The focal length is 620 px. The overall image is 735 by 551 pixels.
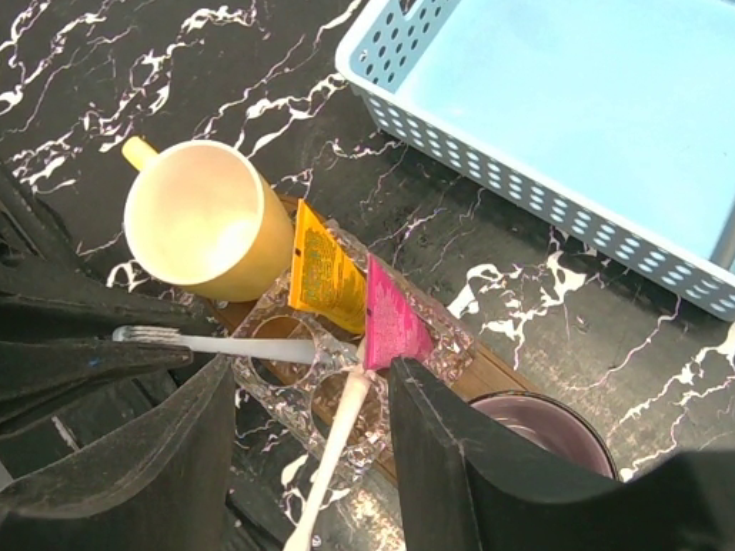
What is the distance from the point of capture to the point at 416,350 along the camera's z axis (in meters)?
0.28

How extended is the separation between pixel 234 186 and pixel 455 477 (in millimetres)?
282

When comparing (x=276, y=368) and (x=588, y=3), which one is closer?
(x=276, y=368)

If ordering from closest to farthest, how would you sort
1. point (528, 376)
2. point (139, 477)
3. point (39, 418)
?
1. point (139, 477)
2. point (39, 418)
3. point (528, 376)

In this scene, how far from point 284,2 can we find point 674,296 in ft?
1.19

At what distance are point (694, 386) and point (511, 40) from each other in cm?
26.2

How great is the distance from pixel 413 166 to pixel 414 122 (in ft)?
0.20

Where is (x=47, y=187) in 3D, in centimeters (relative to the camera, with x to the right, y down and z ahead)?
(-27.0, -7.4, 50.2)

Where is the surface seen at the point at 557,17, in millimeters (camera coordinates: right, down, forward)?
(133, -183, 452)

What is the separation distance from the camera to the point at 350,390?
1.032 ft

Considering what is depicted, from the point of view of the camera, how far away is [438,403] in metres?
0.11

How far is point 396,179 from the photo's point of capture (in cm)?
44.9

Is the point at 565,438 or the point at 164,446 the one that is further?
the point at 565,438

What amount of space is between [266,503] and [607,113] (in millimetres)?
352

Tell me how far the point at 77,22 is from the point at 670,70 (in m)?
0.48

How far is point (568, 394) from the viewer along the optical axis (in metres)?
0.40

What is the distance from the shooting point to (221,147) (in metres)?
0.33

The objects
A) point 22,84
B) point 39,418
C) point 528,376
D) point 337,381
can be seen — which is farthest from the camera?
point 22,84

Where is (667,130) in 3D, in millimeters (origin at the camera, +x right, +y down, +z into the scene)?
(194, -94, 420)

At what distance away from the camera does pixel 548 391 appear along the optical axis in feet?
1.30

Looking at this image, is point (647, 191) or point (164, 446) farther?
point (647, 191)

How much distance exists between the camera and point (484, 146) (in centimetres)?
35.8

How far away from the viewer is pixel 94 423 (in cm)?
44.8
